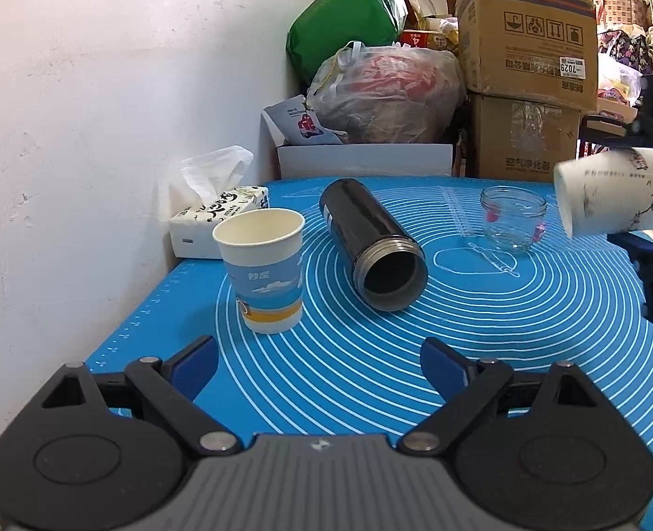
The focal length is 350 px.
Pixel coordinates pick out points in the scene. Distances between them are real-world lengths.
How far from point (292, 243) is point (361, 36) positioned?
27.36 inches

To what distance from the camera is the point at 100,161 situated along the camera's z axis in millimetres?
280

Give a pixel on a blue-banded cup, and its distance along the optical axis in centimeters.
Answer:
(265, 271), 24.5 centimeters

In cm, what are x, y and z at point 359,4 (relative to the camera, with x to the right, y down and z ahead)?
(8.2, -61.7, 64.5)

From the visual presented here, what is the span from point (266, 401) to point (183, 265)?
242 mm

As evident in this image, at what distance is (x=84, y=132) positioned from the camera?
252 millimetres

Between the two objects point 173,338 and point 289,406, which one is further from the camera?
point 173,338

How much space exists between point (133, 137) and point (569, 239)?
558 millimetres

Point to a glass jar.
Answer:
(511, 216)

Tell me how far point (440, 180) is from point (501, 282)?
1.186 ft

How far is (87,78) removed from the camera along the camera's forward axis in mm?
238

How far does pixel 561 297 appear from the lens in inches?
11.02

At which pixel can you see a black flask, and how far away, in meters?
(373, 242), 0.274 meters

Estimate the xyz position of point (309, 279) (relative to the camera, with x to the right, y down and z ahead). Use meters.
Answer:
(-0.017, 0.014, 0.350)

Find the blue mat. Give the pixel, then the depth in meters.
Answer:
(482,326), 0.263 meters

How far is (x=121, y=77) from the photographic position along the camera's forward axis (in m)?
0.283

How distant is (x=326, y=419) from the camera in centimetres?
20.0

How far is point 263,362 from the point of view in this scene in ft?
0.817

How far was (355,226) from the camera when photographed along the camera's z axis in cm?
31.4

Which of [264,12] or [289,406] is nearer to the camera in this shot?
[289,406]

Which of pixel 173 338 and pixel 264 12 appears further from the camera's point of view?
pixel 264 12
